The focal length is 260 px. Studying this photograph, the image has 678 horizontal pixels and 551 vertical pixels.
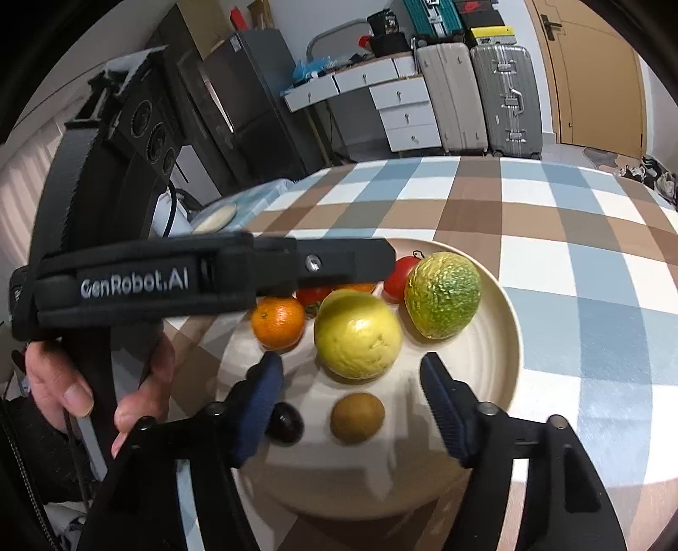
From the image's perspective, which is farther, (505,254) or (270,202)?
(270,202)

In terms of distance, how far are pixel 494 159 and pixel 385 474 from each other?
41.8 cm

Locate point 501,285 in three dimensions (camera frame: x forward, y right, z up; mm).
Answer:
(173, 115, 6)

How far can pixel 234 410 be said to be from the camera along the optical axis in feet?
0.237

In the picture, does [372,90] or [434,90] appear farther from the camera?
[372,90]

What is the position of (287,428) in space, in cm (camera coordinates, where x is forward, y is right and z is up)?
(13.2, -3.6, -7.8)

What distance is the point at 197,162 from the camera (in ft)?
7.782

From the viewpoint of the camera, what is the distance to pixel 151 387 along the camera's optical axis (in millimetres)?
92

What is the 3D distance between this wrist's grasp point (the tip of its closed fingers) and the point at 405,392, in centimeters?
4.1

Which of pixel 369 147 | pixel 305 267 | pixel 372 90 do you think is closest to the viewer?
pixel 305 267

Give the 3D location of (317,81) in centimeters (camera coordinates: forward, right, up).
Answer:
(129.6, -22.1, 141.6)

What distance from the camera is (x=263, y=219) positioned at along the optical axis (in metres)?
0.426

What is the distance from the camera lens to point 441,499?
0.095 metres

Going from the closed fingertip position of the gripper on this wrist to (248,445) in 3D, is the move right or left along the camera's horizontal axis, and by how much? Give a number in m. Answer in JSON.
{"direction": "left", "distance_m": 0.034}

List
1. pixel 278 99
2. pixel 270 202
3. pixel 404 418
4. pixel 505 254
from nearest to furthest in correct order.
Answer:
1. pixel 404 418
2. pixel 505 254
3. pixel 270 202
4. pixel 278 99

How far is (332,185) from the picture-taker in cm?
42.2

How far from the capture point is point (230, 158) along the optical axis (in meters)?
2.194

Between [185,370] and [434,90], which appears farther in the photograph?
[434,90]

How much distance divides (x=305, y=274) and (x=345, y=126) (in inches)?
93.19

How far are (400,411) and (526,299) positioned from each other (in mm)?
119

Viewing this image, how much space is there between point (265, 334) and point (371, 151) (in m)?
2.167

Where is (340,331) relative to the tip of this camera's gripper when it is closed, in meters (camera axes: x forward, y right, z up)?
(0.002, -0.006, 0.017)

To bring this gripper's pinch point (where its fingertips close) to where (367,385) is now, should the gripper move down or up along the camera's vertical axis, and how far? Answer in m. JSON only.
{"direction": "down", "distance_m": 0.021}

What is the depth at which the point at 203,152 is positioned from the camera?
2223mm

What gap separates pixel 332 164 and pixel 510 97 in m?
1.515

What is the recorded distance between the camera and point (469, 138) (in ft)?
4.194

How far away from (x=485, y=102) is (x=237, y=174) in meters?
2.365
